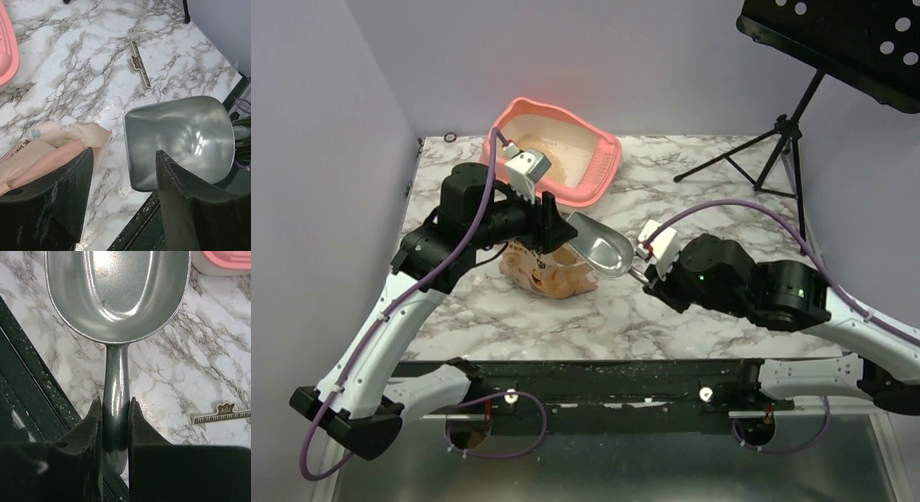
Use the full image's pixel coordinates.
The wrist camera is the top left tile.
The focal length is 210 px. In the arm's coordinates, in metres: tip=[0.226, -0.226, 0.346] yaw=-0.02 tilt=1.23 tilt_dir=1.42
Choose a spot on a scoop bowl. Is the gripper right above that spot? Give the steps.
Scoop bowl: at (183, 136)
Going straight down, the gripper lands at: (77, 184)
Offset right in the picture ≈ 0.073 m
Offset up in the picture ≈ 0.029 m
Picture right, in the arm's axes = (cos(yaw), sin(yaw)) = (cos(-0.02), sin(-0.02)) = (1.000, -0.020)
Picture up, in the arm's axes = (-sin(yaw), cos(yaw)) = (0.020, 1.000)
Move = offset right × picture right + offset up × picture up = 0.073 × (1.000, -0.020) + 0.029 × (0.020, 1.000) = (0.074, 0.028) m
Goal = tip + move = (0.226, -0.226) + (0.074, 0.028) = (0.300, -0.198) m
Distance to move = √(0.074² + 0.028²) = 0.079 m
Lined up (within 0.02 m)? 0.079 ≥ 0.02, so no
